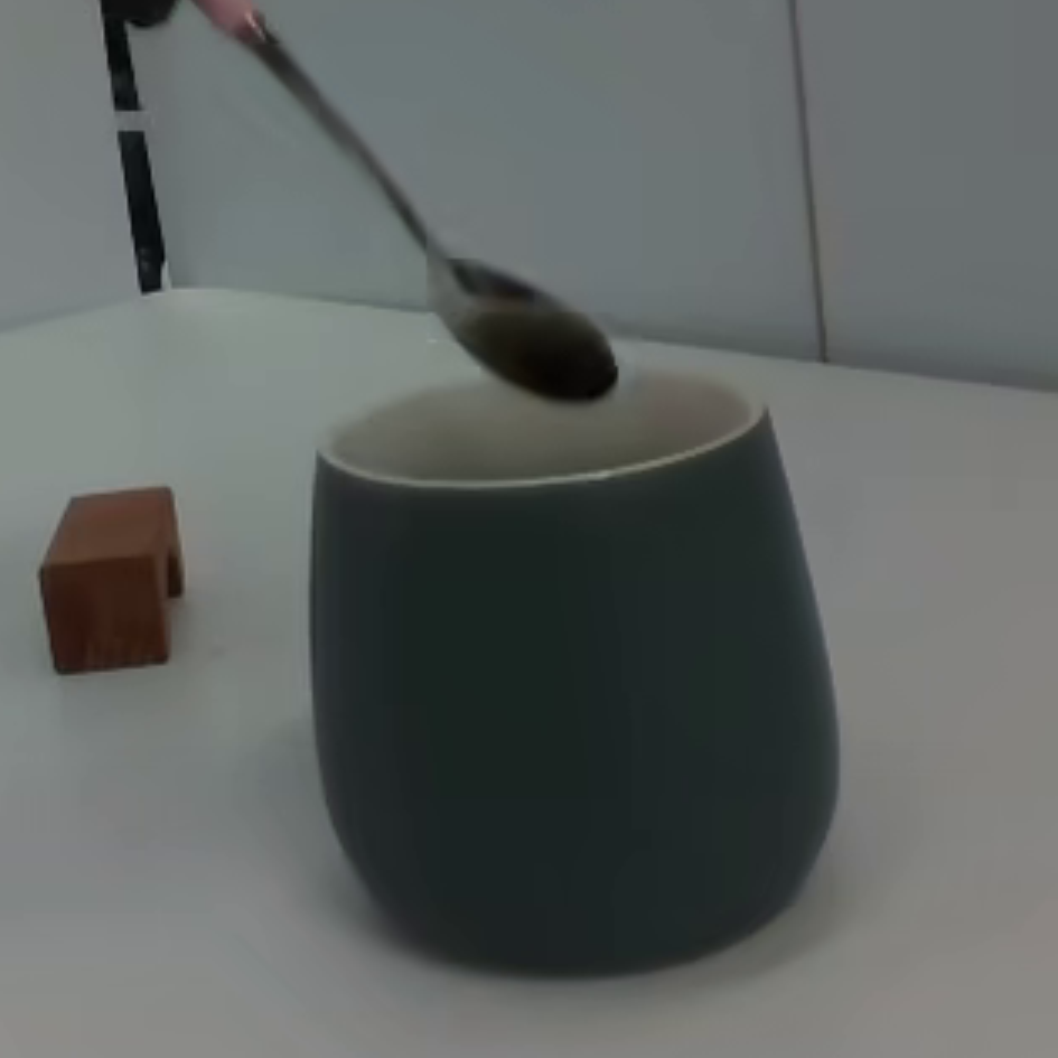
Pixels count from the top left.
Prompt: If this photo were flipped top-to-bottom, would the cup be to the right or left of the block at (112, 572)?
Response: Right

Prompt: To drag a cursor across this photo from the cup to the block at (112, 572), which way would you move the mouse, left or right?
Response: Left

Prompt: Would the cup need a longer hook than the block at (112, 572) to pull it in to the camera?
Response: No

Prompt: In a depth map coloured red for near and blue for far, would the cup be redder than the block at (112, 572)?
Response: Yes

